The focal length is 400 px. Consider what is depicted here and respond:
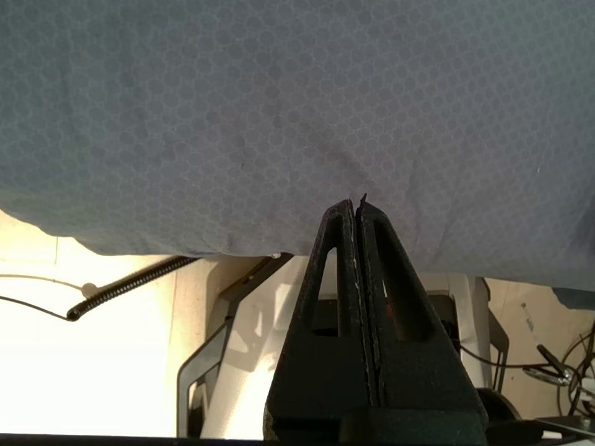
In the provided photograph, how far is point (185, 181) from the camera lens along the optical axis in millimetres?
204

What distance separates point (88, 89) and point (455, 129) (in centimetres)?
18.9

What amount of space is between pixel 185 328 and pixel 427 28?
72.1 cm

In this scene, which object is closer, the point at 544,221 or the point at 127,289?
the point at 544,221

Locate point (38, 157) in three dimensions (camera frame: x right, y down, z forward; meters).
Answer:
(-0.120, -0.030, 0.193)

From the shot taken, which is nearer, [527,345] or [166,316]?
[166,316]

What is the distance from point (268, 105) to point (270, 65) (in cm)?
1.8

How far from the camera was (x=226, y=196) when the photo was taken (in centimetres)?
21.4

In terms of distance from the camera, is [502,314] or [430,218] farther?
[502,314]

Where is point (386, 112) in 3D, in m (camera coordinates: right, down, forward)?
(0.047, -0.059, 0.214)

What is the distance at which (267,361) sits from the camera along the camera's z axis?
0.563 m

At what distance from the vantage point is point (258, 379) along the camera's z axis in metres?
0.565

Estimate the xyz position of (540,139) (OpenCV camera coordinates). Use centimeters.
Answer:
(15.5, -5.3, 24.9)

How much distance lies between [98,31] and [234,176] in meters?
0.083

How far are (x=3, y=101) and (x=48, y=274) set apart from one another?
0.618 m

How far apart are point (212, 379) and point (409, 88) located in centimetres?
50.4

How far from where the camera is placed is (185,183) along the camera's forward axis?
0.671ft

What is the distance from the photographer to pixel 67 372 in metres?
0.746

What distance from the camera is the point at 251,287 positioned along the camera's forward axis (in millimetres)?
564

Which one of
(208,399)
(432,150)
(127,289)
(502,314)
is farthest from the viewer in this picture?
(502,314)

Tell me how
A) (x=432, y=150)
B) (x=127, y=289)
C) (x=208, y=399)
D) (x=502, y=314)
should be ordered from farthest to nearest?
(x=502, y=314)
(x=127, y=289)
(x=208, y=399)
(x=432, y=150)

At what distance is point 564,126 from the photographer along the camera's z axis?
0.251 metres

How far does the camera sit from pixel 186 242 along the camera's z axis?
241 mm
